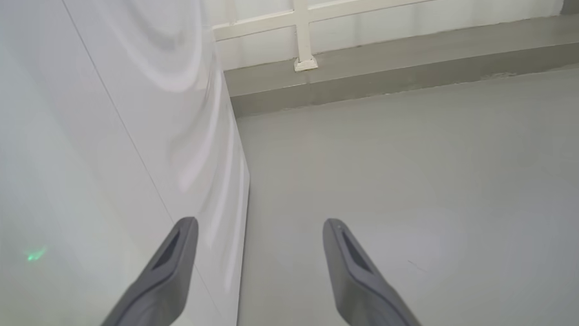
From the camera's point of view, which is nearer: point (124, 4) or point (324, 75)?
point (124, 4)
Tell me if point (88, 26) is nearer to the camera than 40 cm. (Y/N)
Y
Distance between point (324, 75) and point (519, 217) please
approx. 56.4 cm
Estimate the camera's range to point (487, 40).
approx. 93.0 cm
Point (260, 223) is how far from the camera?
approx. 58.0 cm
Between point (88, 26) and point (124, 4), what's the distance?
approx. 5.9 cm
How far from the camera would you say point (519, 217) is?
approx. 52.3 cm
